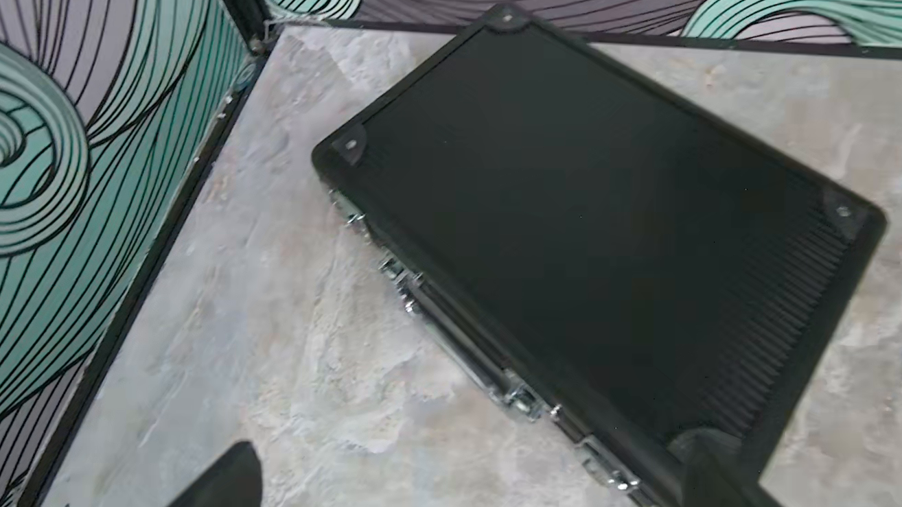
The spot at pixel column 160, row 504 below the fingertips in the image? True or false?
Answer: True
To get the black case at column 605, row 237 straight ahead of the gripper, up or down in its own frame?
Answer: down
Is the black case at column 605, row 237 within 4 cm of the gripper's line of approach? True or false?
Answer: False
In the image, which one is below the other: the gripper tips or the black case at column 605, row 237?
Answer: The gripper tips
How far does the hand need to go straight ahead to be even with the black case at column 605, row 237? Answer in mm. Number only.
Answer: 172
